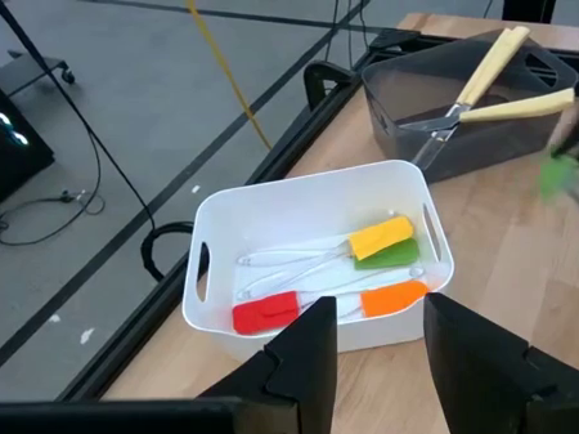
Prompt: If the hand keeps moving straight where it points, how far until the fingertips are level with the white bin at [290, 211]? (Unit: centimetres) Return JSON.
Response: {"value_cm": 28.0}

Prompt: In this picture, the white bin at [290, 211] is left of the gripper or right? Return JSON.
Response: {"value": "left"}

